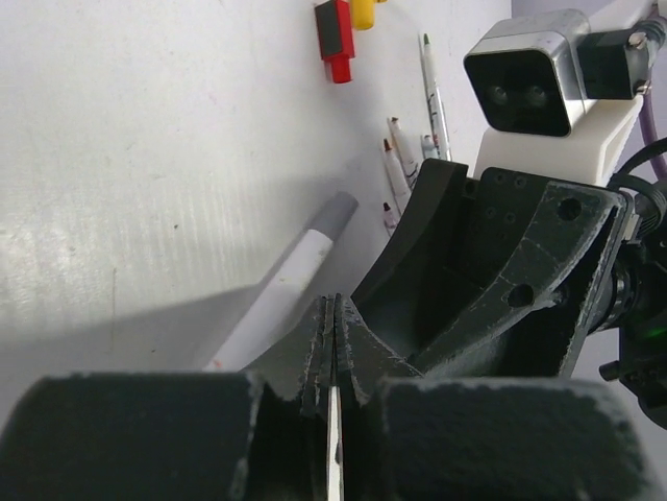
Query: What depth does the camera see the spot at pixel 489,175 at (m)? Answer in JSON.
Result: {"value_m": 0.177}
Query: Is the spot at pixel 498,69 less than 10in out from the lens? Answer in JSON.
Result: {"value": true}
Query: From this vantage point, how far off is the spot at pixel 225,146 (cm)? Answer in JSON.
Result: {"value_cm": 14.2}
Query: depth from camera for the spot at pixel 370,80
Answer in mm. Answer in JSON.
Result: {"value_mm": 228}
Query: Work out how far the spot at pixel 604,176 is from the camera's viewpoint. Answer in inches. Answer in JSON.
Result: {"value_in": 6.1}
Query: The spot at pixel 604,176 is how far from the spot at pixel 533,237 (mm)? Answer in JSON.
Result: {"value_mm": 45}
